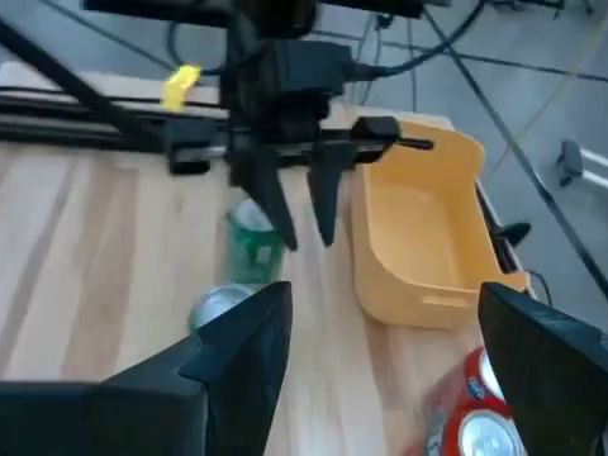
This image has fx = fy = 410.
**Question:** Less than 380 cm between the lens and the surface at (x=590, y=255)? True or false?
**Answer:** true

**Question:** How far into the scene is the surface at (x=18, y=123), counting from the camera? Tell me briefly.
**Answer:** About 58.1 cm.

**Question:** Pick the nearer of the surface at (x=237, y=390) and the surface at (x=307, y=319). Answer in a sentence.
**Answer:** The surface at (x=237, y=390) is nearer the lens.

**Question:** depth check: the surface at (x=551, y=58) beyond the surface at (x=540, y=260)? True or false?
**Answer:** true

**Question:** Estimate how far from the lens the surface at (x=354, y=370) is. Tell me briefly.
**Answer:** Maybe 45.6 cm.

